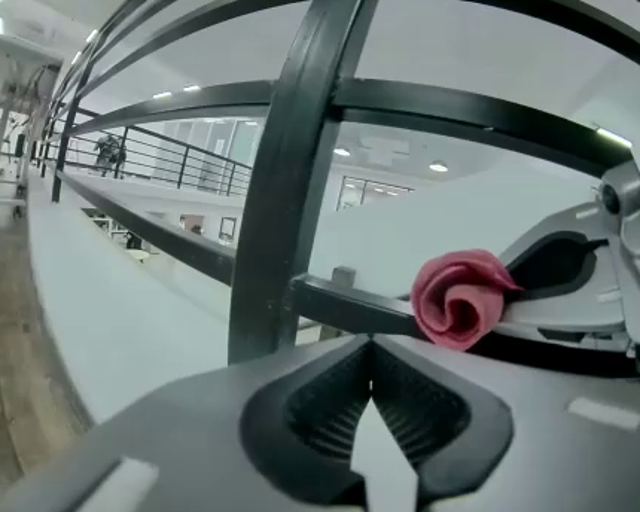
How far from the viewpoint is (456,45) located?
6.667 feet

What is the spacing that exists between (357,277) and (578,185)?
1669mm

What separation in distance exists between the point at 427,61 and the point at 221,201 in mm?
4621

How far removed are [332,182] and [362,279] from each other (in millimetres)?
6517

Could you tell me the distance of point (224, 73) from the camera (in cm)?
335.1

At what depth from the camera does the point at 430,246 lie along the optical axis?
4.263 feet

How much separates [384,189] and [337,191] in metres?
1.631

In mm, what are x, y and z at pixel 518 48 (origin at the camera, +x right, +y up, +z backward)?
(2563, 2840, -1516)

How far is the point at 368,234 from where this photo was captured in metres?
1.473

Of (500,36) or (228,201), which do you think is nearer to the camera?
(500,36)

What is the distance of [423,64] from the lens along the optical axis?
8.864 ft

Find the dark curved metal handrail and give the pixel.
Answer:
(343,299)

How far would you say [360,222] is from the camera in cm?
148.9

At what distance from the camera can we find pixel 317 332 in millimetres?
1670

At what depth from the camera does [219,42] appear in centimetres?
272.4

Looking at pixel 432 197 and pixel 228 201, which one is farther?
pixel 228 201

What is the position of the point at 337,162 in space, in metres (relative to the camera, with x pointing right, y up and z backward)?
(0.497, 3.101, -7.106)

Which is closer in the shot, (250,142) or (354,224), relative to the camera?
(354,224)
